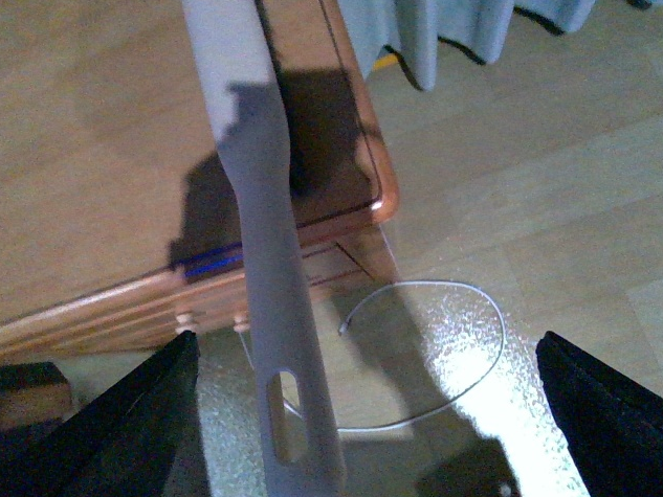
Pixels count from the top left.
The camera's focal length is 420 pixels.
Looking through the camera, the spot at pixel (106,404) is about 0.07 m away.
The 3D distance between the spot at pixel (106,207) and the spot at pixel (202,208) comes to 0.07 m.
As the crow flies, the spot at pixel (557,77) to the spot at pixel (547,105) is 0.05 m.
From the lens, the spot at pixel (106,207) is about 0.28 m away.
